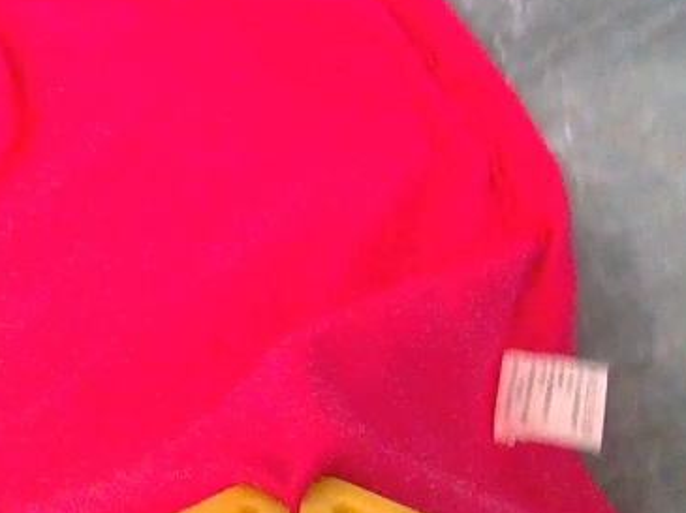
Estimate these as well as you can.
**Question:** From where this photo was taken, how far away is the white tag located at [551, 399] in meters? Reply in plain English.
**Answer:** From the lens, the white tag located at [551, 399] is about 0.284 m away.

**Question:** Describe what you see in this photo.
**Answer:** A bright pinkish-red piece of fabric fills most of the view, with a fold running across it and a white printed tag on its right side. The tips of a yellow gripper are at the bottom, where the fabric is bunched up. A plain grey surface shows on the right.

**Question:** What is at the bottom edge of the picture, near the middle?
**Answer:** Yellow gripper fingers

**Question:** distance from camera to the surface at [681, 175] in meters? Reply in plain English.
**Answer:** The z-distance from the camera to the surface at [681, 175] is 0.287 m.

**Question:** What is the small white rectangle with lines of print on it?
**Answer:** It is a fabric label, like the care tag on a garment.

